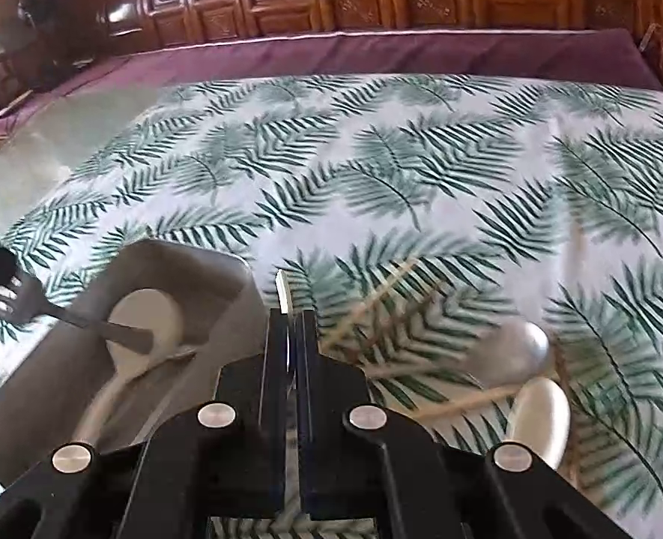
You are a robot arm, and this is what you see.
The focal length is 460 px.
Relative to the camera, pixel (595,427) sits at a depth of two hundred twenty-three millimetres.
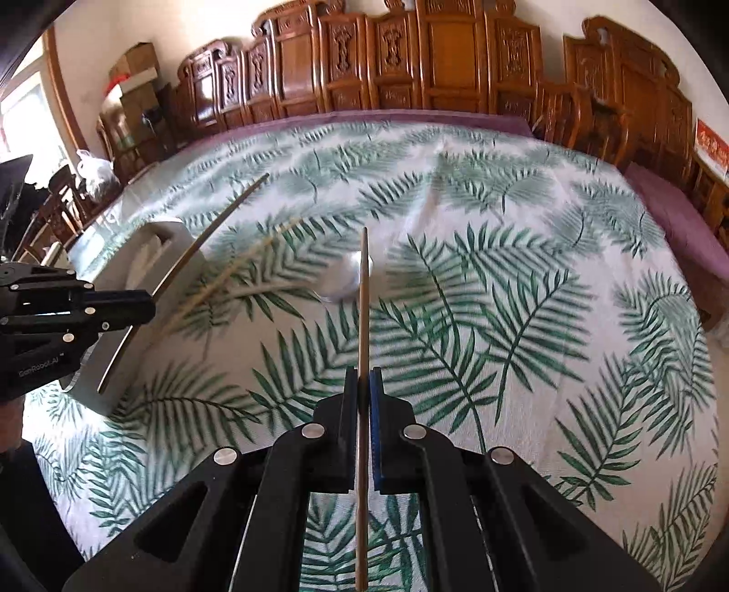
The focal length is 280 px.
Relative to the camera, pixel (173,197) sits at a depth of four hundred twenty-six millimetres.
